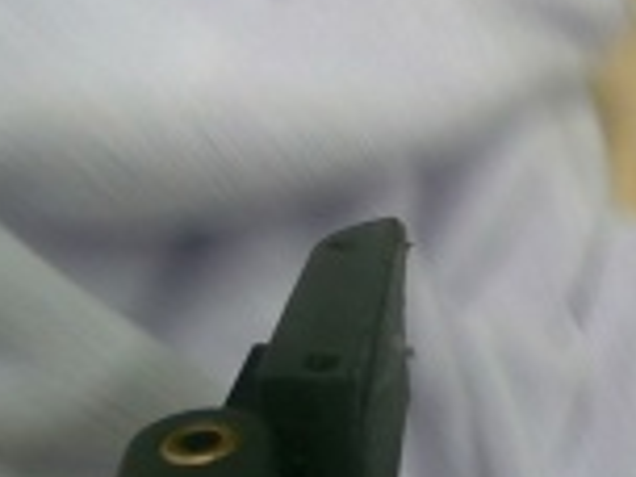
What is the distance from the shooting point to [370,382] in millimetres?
74

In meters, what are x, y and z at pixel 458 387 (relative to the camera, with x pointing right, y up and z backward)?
(0.029, -0.031, -0.186)

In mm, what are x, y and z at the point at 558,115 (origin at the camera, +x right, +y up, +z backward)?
(65, 33, -238)

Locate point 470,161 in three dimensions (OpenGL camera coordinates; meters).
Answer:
(0.038, 0.019, -0.220)

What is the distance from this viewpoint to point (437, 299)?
7.88 inches

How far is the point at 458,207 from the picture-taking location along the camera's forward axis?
0.21 metres

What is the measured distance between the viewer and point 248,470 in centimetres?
6.5

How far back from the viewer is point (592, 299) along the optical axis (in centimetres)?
21.3

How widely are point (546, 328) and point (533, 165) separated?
0.05 meters

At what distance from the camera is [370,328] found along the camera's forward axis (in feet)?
0.25

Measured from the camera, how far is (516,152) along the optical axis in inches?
8.87

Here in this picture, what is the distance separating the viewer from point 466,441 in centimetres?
18.1

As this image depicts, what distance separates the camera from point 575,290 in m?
0.21
